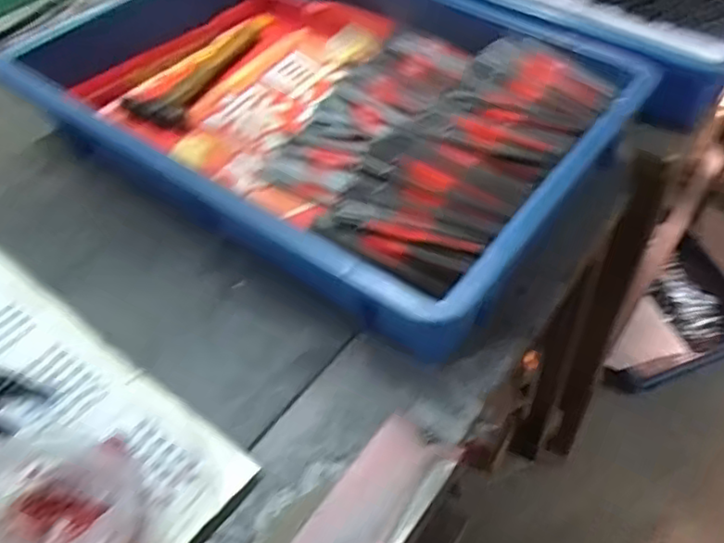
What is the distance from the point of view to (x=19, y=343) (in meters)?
0.46

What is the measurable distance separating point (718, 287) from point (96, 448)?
3.431ft

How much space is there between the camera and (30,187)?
57.6 centimetres

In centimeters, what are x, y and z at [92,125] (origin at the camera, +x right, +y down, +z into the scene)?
(-21.1, -11.8, 54.3)

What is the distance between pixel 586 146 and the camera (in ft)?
1.30

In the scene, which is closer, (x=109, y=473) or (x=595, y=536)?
(x=109, y=473)

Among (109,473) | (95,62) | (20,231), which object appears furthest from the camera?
(95,62)

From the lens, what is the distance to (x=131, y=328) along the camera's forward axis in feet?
1.49

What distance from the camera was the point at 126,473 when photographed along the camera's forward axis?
38.1cm

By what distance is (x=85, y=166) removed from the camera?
55.4cm

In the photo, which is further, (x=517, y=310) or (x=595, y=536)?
(x=595, y=536)

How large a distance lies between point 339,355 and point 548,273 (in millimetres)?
151

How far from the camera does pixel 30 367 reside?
44.9cm

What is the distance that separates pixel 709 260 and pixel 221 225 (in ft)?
3.10

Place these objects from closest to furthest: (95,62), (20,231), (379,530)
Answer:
(379,530) < (20,231) < (95,62)

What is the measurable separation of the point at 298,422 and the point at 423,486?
0.09 metres

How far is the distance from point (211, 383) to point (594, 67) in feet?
1.19

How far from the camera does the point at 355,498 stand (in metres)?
0.36

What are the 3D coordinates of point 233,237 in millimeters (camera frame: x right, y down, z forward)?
(-92, -26, 492)

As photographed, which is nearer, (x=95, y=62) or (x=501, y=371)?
(x=501, y=371)

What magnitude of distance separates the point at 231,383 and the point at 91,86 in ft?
1.07

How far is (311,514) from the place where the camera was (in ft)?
1.18

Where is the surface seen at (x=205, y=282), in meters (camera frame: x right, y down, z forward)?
(-0.106, 0.007, 0.471)
